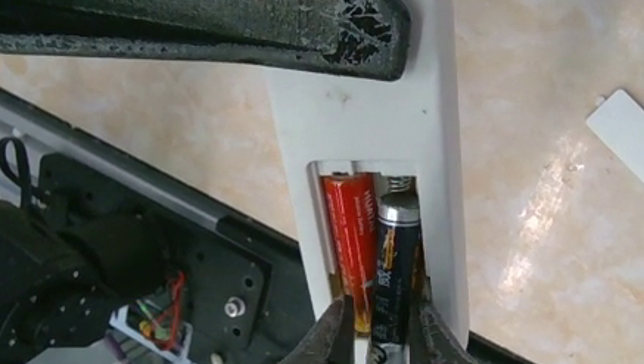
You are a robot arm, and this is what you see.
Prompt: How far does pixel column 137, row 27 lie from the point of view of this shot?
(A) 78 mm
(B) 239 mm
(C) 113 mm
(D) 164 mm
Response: C

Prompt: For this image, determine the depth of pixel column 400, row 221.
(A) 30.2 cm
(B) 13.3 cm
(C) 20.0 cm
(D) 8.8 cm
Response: B

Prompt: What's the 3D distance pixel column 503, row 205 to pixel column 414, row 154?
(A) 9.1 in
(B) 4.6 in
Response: A

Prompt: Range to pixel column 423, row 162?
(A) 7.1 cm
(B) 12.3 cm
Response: B

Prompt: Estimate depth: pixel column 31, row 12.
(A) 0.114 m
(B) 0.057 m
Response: A

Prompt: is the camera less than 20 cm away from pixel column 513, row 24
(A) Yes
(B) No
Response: B

